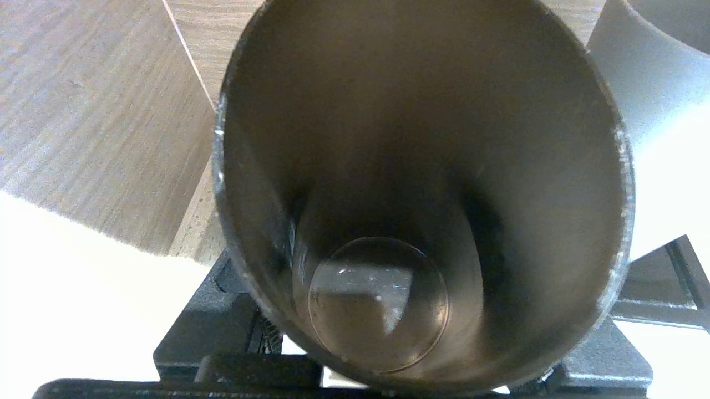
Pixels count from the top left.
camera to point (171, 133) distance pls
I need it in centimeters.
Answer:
Depth: 20.0cm.
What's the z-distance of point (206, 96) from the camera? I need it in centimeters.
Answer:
Depth: 23.3cm.
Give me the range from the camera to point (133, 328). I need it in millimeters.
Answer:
About 176mm.
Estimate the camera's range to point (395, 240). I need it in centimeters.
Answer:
12.7cm, roughly.
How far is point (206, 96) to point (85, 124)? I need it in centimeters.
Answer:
Around 9.8cm.
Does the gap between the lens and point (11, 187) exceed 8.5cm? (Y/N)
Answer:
Y
